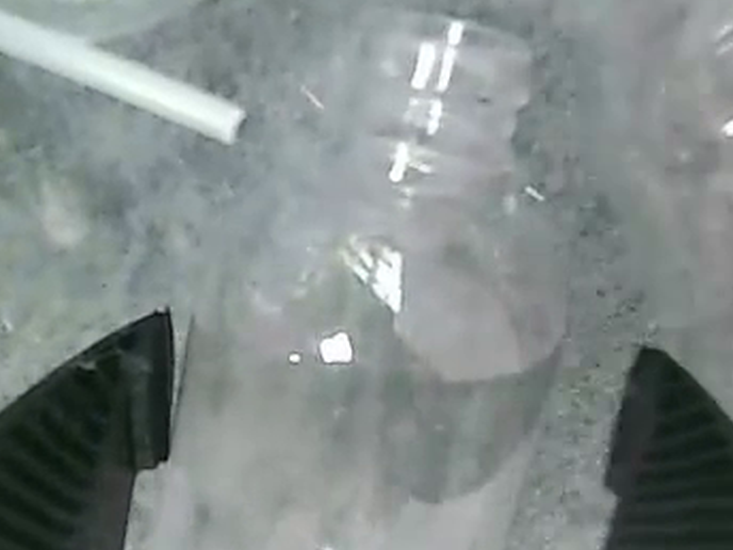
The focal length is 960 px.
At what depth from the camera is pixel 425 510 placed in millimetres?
151

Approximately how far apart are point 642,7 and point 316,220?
5.2cm

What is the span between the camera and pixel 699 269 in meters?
0.145

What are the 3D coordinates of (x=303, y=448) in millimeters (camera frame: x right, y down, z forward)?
(-9, 24, 136)

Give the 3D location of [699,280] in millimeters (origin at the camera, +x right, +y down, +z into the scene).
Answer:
(48, 1, 145)

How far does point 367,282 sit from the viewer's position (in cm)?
14.0

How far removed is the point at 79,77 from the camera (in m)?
0.118

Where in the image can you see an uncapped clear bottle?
(427, 239)

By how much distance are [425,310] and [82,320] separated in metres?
0.049

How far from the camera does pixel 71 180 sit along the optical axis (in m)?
0.124

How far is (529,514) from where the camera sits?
159 mm

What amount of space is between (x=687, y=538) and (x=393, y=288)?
0.055m

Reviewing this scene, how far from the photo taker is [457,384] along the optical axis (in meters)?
0.147

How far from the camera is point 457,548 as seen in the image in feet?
0.524
